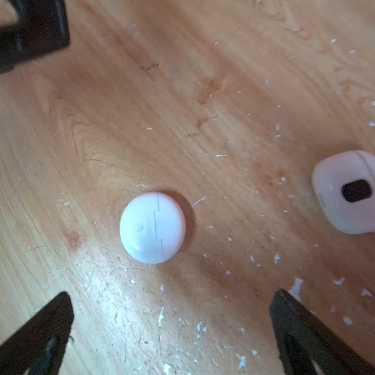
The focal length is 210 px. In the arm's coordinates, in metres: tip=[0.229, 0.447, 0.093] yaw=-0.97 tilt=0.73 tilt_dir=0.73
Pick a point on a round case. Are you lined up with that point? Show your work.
Round case: at (152, 227)
Where the gripper would land if it went straight down: (181, 274)
Error right in the picture ~ -0.018 m
Error up in the picture ~ 0.033 m
Picture right, in the arm's axes = (cos(yaw), sin(yaw)) = (cos(-0.97), sin(-0.97)) = (0.565, -0.825)
Picture up, in the arm's axes = (-sin(yaw), cos(yaw)) = (0.825, 0.565)
Move = error right * picture right + error up * picture up = -0.018 * (0.565, -0.825) + 0.033 * (0.825, 0.565) = (0.017, 0.033) m
Goal = tip + move = (0.229, 0.447) + (0.017, 0.033) = (0.246, 0.480) m
Distance to move = sqrt(0.017**2 + 0.033**2) = 0.037 m
Lined up (within 0.02 m)? 0.037 >= 0.02, so no
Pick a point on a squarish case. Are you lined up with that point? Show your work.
Squarish case: at (353, 214)
Where the gripper would land if it went straight down: (181, 274)
Error right in the picture ~ 0.118 m
Error up in the picture ~ 0.040 m
Picture right, in the arm's axes = (cos(yaw), sin(yaw)) = (cos(-0.97), sin(-0.97)) = (0.565, -0.825)
Picture up, in the arm's axes = (-sin(yaw), cos(yaw)) = (0.825, 0.565)
Move = error right * picture right + error up * picture up = 0.118 * (0.565, -0.825) + 0.040 * (0.825, 0.565) = (0.100, -0.075) m
Goal = tip + move = (0.229, 0.447) + (0.100, -0.075) = (0.329, 0.372) m
Distance to move = sqrt(0.100**2 + (-0.075)**2) = 0.125 m
Lined up (within 0.02 m)? 0.125 >= 0.02, so no
